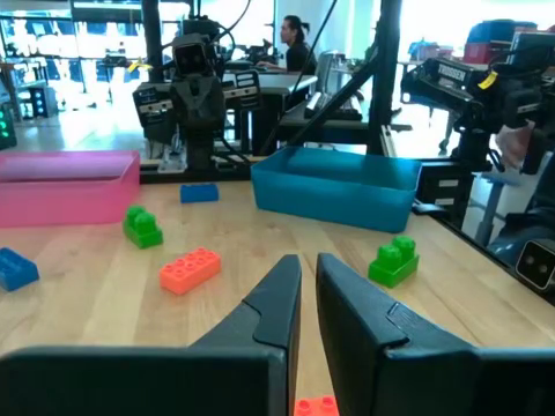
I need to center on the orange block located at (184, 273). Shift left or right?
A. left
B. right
A
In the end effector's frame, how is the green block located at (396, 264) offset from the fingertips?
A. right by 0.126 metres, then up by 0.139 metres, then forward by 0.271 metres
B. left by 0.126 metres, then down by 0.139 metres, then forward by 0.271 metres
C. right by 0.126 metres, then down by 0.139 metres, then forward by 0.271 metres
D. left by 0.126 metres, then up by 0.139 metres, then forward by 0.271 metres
C
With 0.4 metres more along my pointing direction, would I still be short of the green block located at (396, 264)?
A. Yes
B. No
B
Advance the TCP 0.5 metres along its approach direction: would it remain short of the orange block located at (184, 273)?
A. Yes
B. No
B
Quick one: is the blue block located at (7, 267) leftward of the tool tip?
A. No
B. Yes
B
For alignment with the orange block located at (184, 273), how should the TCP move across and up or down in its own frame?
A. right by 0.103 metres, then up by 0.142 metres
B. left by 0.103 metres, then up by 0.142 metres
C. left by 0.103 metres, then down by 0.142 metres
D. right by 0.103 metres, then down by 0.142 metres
C
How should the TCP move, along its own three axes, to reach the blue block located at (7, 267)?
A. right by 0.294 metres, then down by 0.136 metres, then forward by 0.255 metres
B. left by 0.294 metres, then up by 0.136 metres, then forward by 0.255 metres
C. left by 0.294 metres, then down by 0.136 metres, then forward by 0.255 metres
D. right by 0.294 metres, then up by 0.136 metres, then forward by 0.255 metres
C
